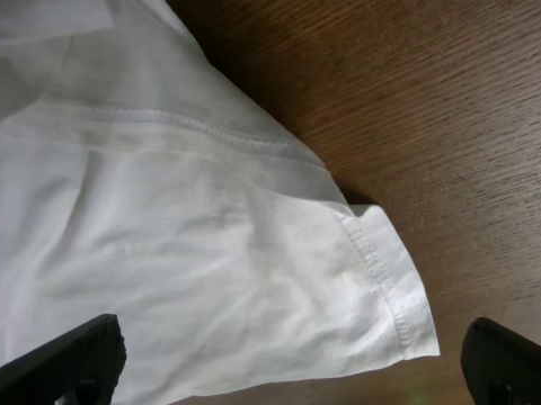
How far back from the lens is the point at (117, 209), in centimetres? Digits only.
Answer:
18.8
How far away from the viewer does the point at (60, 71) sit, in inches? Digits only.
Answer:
6.2
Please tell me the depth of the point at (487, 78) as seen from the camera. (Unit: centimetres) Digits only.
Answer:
12.9
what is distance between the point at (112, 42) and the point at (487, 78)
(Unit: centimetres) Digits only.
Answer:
14.4
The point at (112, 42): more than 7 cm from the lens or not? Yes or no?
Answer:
Yes
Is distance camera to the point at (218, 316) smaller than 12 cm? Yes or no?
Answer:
No
